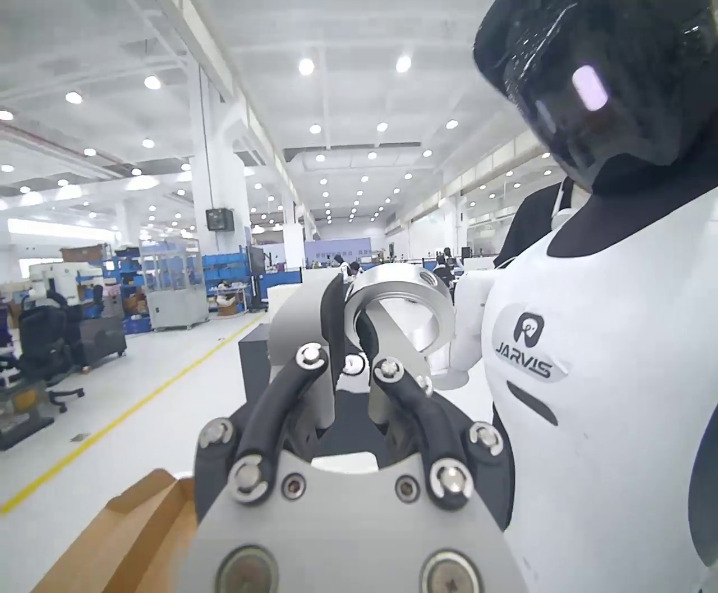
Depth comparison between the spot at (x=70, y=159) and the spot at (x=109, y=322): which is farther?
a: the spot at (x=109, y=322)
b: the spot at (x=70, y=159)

b

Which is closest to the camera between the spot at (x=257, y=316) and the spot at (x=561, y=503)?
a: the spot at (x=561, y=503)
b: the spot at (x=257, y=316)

a

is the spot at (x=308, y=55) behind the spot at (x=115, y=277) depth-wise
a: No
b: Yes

a

